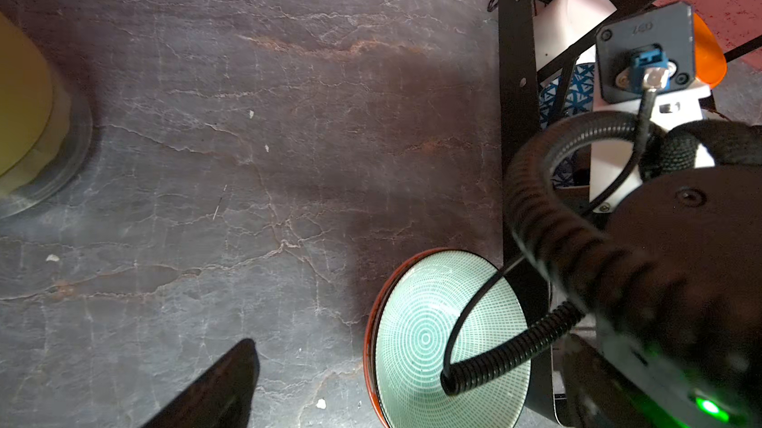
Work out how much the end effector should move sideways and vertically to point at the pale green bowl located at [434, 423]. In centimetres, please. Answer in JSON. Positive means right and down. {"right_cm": 1.8, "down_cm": 12.7}
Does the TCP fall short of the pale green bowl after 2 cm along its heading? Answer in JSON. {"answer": true}
